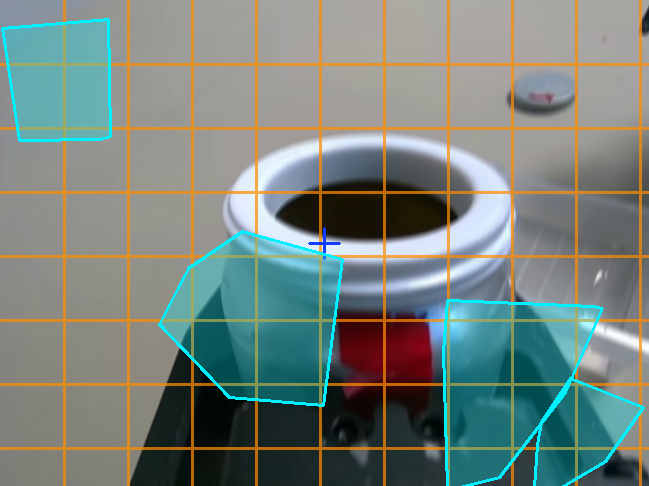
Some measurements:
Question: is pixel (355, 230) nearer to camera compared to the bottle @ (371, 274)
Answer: no

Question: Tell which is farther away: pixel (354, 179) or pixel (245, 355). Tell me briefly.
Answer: Pixel (354, 179), by depth.

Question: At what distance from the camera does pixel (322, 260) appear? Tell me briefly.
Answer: 0.064 metres.

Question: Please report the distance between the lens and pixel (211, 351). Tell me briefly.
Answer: Close to 0.082 metres.

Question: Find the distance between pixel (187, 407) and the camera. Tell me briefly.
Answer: Around 0.071 metres.

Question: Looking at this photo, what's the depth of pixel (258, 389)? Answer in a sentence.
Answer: Its depth is about 0.078 metres.

